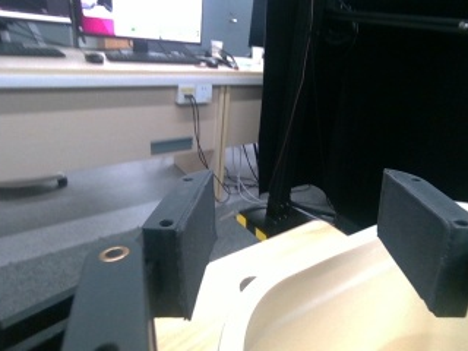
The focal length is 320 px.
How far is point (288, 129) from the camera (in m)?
1.416
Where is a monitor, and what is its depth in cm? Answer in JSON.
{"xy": [163, 22], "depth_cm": 156.3}
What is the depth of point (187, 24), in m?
1.628
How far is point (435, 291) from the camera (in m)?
0.079
